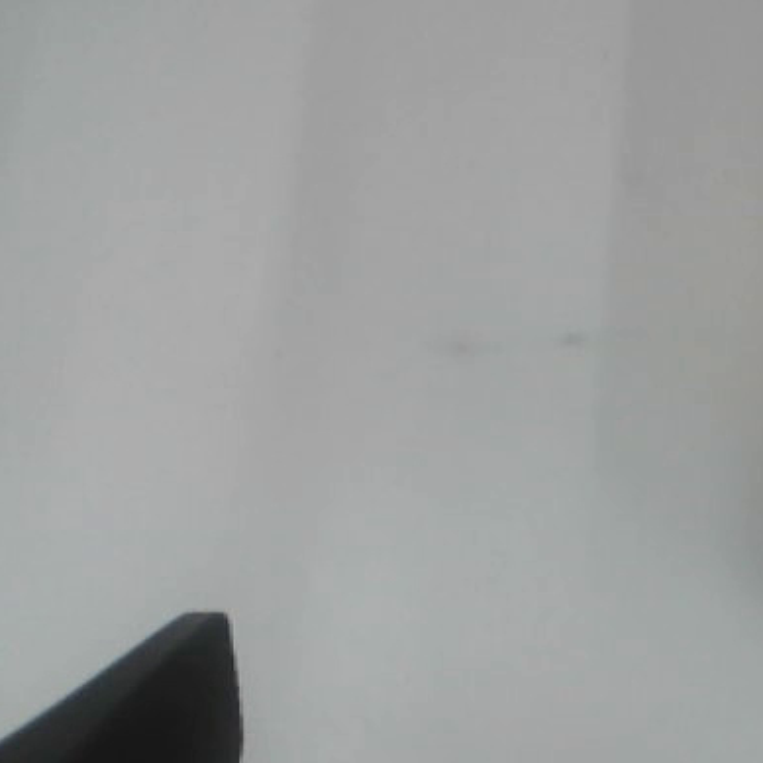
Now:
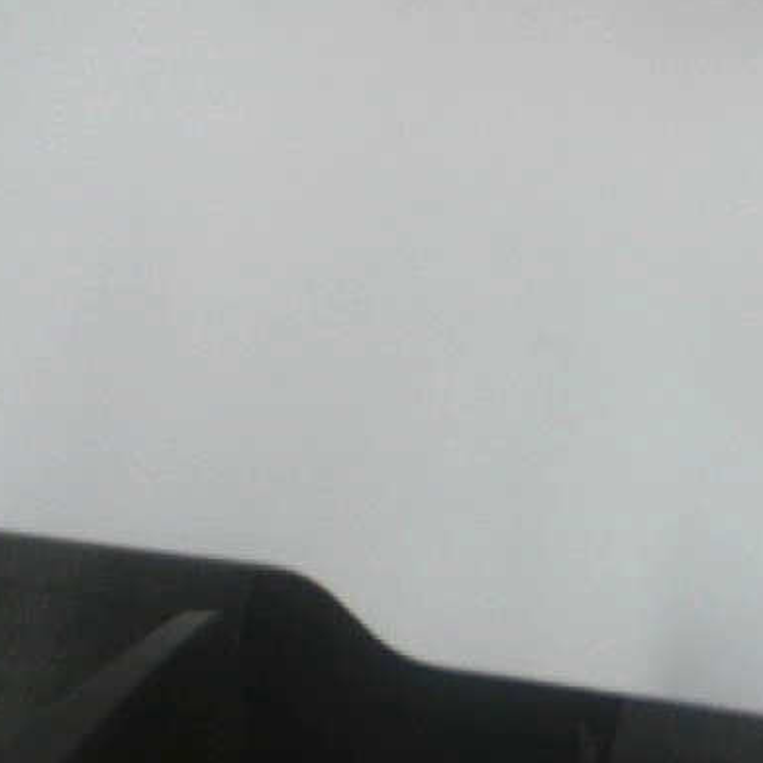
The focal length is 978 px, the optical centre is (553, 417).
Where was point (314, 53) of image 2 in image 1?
[368, 654]
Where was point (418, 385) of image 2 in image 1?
out of view
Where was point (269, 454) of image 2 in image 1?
out of view
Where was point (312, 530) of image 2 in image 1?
out of view
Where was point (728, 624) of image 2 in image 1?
out of view
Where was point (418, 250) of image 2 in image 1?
out of view
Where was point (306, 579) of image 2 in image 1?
out of view
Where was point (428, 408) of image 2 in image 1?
out of view
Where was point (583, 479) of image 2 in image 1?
out of view
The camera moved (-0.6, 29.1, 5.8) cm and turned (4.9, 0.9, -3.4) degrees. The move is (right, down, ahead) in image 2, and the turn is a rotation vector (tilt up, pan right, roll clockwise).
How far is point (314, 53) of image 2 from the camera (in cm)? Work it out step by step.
In image 1: (368, 654)
Lens distortion: small
Corrected for the turn = (368, 654) rotated by (-4.9, -0.9, 3.4) degrees = (331, 733)
Disparity in y = 733 - 53 = 680 px
Pixels from centre = 733 - 417 = 316 px
Depth = (focal length * move down - pixels from centre * move ahead) / disparity = (978 * 29.1 - 316 * 5.8) / 680 = (28459.8 - 1832.8) / 680 = 26627 / 680 = 39.2 cm
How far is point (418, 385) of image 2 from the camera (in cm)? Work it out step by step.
In image 1: out of view, so can't triangulate
Depth by eye: about 35.8 cm
